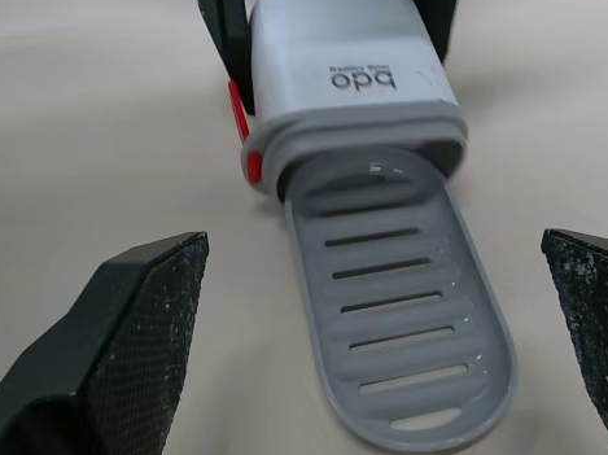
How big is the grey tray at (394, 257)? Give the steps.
True span ≈ 7.8 cm
Endpoints: (372, 147), (434, 451)
Span in pixels = √((434 − 372)² + (451 − 147)²) = 310 px
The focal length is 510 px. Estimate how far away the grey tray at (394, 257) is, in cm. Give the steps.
Distance from the camera = focal length × true span / span in pixels = 510 × 7.8 / 310 = 12.8 cm
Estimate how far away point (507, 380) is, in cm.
12.7
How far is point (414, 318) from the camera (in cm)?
13.9
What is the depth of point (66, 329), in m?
0.06
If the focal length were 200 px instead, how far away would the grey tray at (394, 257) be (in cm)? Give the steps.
Distance from the camera = focal length × true span / span in pixels = 200 × 7.8 / 310 = 5.0 cm
